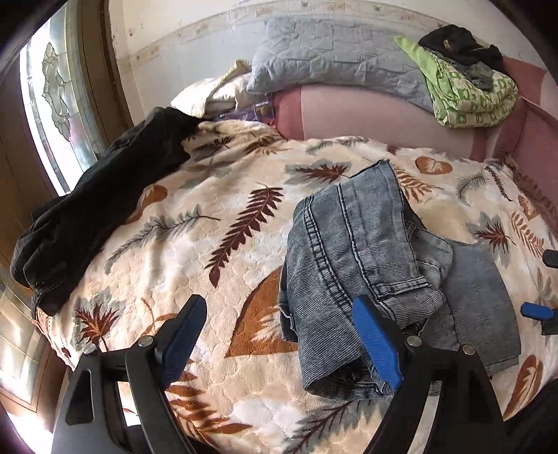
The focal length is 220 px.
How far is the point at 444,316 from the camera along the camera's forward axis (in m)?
0.16

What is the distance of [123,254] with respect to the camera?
0.30m

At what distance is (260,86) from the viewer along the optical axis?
0.55 metres

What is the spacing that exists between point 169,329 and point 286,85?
2.322 ft

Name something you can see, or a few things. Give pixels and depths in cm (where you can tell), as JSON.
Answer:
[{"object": "grey-blue denim pants", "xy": [377, 265]}, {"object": "black garment", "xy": [101, 210], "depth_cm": 32.7}, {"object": "leaf-patterned blanket", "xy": [195, 244], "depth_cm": 29.4}, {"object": "green patterned cloth", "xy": [467, 94]}, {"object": "grey pillow", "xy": [335, 63], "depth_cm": 44.8}]

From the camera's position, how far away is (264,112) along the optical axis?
604 millimetres

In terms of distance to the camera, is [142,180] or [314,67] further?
[314,67]

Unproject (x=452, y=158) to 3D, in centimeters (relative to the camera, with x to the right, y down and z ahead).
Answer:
(55.4, -26.0, 47.6)

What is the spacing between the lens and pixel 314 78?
510 millimetres

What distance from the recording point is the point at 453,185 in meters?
0.36

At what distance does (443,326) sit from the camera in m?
0.15

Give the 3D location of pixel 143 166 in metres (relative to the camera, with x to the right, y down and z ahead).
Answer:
(-0.319, -0.176, 0.415)

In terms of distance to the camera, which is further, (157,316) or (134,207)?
(134,207)

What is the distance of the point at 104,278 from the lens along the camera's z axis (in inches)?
10.21

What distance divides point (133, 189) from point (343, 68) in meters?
0.65

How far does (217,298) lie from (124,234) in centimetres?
26.3

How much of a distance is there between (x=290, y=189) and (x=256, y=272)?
0.614 feet

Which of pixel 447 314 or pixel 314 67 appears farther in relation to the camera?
pixel 314 67
